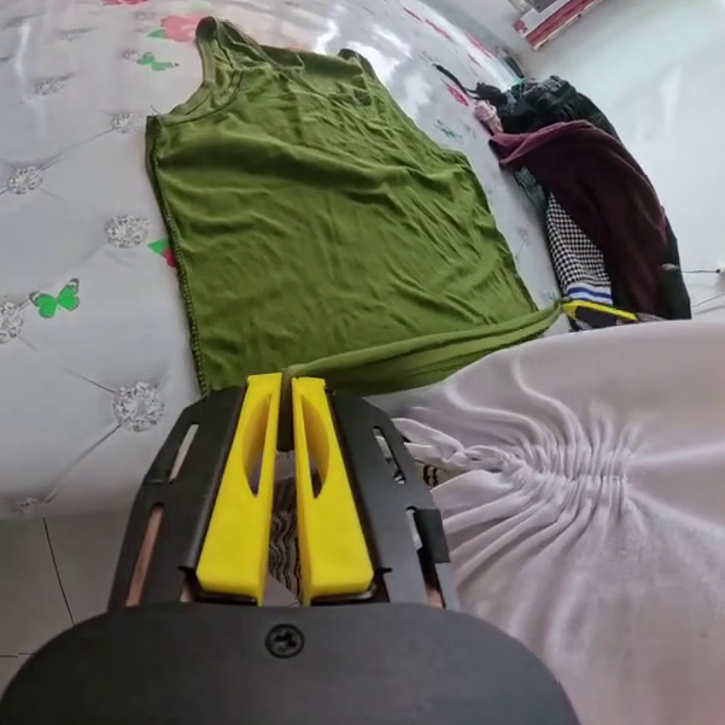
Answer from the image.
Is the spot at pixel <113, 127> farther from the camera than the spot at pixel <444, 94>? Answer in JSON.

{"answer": false}

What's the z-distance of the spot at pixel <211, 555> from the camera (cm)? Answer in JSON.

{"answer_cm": 5.8}

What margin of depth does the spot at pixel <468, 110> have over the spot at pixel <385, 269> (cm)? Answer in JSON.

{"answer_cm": 37.0}

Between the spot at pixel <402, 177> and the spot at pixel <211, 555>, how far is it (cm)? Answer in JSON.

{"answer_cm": 49.5}

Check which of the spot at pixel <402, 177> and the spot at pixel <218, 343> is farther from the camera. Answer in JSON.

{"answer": "spot at pixel <402, 177>"}

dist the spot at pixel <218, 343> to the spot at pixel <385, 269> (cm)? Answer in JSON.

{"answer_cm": 20.8}

